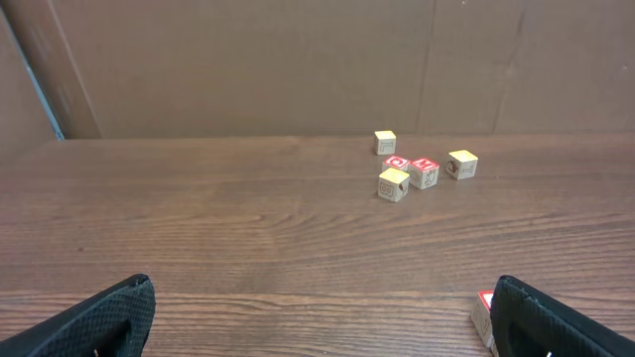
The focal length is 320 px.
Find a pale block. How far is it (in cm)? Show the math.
Position in the image: (422, 168)
Edges: (423, 158), (423, 188)
Size in pixels = 188 − 158 = 30 px
Real size ≈ 4.3 cm
Distance = focal length × real size / size in pixels = 320 × 4.3 / 30 = 45.9 cm
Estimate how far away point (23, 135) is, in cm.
59.6
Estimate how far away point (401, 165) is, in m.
0.445
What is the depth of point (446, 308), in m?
0.281
